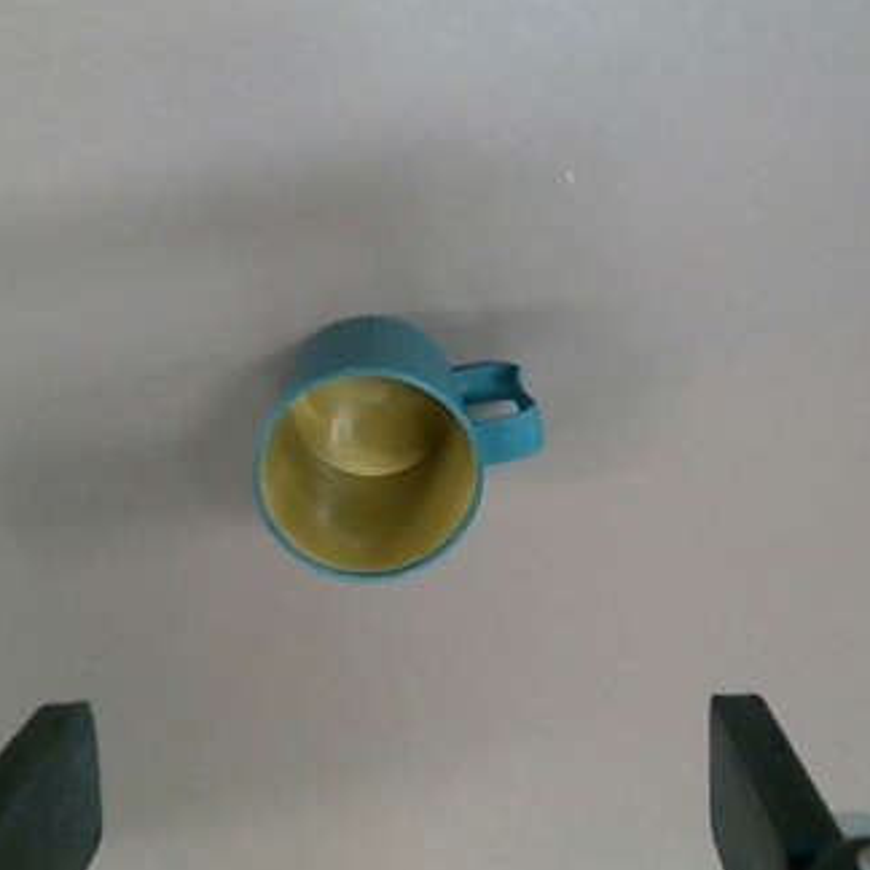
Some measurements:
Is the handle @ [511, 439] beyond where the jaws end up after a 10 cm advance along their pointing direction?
Yes

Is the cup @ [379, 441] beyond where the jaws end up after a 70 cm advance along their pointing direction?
No

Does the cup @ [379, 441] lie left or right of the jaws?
Left

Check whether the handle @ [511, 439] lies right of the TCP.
Yes

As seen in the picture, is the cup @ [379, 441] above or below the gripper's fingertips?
Above

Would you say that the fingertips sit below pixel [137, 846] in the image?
No

